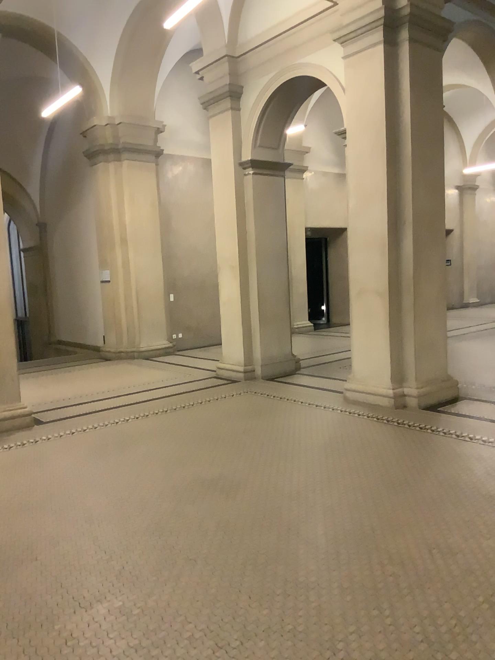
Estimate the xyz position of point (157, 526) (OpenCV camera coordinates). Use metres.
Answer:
(-0.56, 1.28, 3.45)

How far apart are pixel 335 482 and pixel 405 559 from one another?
3.65 ft

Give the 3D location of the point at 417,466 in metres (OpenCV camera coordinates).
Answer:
(1.31, 1.10, 4.20)

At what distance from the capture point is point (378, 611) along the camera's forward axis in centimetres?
249

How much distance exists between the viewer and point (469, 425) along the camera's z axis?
5.00m

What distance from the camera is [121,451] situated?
4.89m

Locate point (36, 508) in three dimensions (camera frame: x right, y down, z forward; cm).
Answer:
(-147, 129, 382)

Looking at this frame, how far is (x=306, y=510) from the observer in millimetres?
3547

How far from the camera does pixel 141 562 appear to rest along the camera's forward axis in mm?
3033

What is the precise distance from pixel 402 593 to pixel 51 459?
3.28 meters

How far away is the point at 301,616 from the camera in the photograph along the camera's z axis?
2.49 m

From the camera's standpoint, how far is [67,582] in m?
2.87

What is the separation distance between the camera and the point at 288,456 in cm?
457

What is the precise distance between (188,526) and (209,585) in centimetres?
68

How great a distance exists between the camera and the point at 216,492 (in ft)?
12.9
